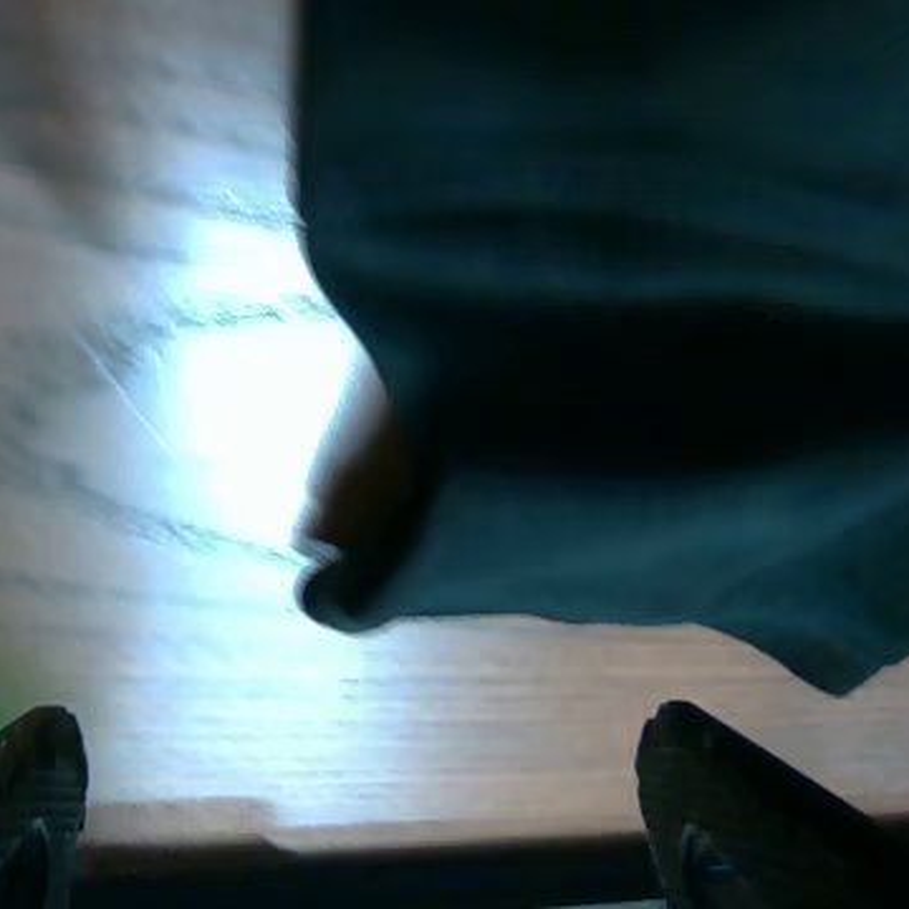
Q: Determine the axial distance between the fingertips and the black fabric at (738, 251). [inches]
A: 2.8 inches
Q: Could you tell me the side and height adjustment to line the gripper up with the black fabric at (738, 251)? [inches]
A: 2.6 inches to the right, then 1.7 inches up
